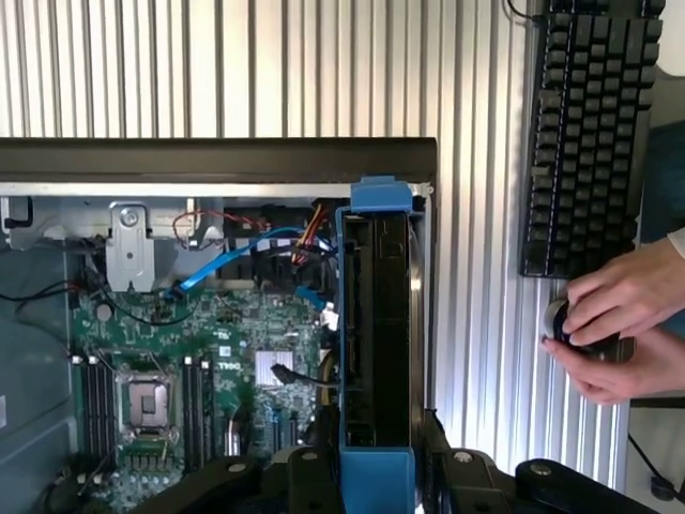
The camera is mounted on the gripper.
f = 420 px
With the surface at (x=376, y=429) as zero, what's the depth of the surface at (x=539, y=53)?
(a) 63.5cm
(b) 114.5cm
(c) 35.2cm
(d) 206.6cm
c

Does the surface at (x=201, y=187) or the surface at (x=528, y=342) sit farther from the camera?
(a) the surface at (x=528, y=342)
(b) the surface at (x=201, y=187)
a

Which of these is closer to the viewer: the surface at (x=625, y=363) or the surface at (x=653, y=304)?
(a) the surface at (x=625, y=363)
(b) the surface at (x=653, y=304)
b

The surface at (x=63, y=315) is how far from the surface at (x=528, y=342)?
(a) 94.8cm
(b) 55.9cm
b

What is the distance between the camera and the surface at (x=63, y=315)?
(a) 18.5cm
(b) 80.3cm
(c) 30.2cm
(d) 49.3cm
d

